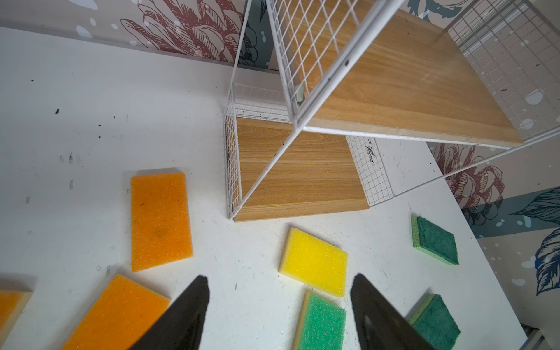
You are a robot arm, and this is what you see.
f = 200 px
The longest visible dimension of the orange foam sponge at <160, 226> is 0.11m.
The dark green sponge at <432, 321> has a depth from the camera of 0.37m.
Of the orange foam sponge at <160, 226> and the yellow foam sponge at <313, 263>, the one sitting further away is the yellow foam sponge.
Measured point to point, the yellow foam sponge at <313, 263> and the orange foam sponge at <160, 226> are 0.24m apart.
